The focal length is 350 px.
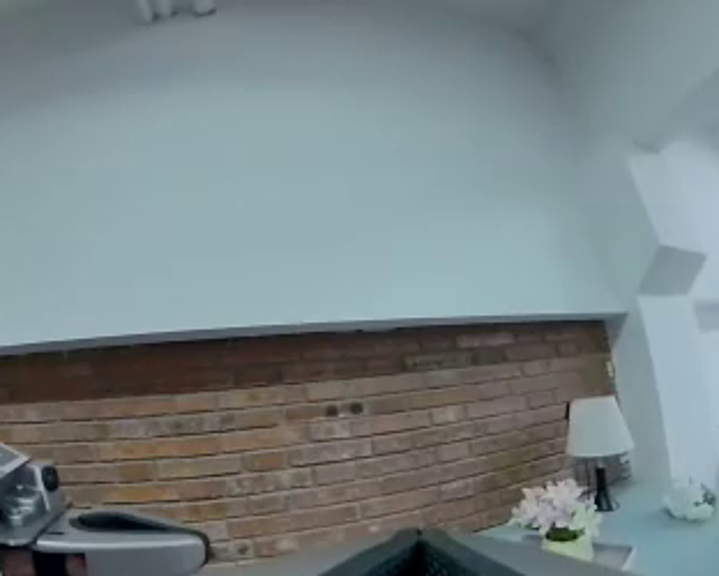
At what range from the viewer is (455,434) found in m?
0.95

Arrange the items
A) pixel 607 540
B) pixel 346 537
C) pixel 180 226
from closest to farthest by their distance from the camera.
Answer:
pixel 607 540 → pixel 346 537 → pixel 180 226

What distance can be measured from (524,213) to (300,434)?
3.356 feet

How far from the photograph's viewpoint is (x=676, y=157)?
1.64m

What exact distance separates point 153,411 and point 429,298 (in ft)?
2.66

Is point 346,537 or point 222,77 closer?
point 346,537

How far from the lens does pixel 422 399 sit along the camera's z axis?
975 millimetres

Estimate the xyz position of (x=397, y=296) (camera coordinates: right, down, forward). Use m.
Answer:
(0.101, 0.021, 0.938)

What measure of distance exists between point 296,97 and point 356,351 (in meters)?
0.85

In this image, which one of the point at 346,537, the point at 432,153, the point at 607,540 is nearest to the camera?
the point at 607,540

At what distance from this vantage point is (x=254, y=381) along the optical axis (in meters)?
0.92

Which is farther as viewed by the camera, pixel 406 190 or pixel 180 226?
pixel 406 190

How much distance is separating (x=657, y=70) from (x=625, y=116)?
0.753ft

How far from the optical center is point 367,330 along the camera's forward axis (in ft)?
3.37

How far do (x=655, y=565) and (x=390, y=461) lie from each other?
27.82 inches

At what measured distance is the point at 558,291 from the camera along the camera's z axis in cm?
104.4

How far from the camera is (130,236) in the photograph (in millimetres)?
881

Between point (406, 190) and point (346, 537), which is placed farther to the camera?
point (406, 190)

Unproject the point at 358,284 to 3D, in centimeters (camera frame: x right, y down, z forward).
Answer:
(-0.4, -1.0, 93.2)

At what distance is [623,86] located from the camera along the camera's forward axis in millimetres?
1122

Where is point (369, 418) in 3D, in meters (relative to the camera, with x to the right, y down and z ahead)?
(0.022, 0.364, 0.933)

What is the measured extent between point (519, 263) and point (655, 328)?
62.2cm

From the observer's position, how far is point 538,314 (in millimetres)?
1008
